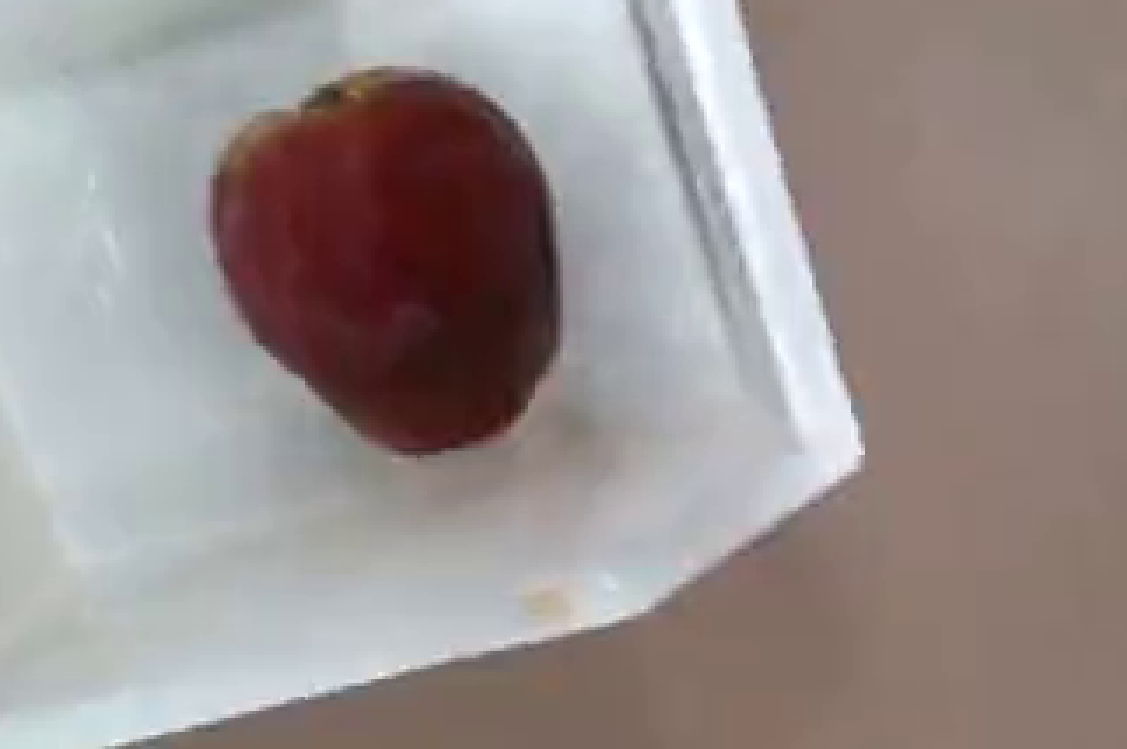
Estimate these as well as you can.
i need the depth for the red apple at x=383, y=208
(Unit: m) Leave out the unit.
0.277
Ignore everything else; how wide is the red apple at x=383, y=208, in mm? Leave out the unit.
72
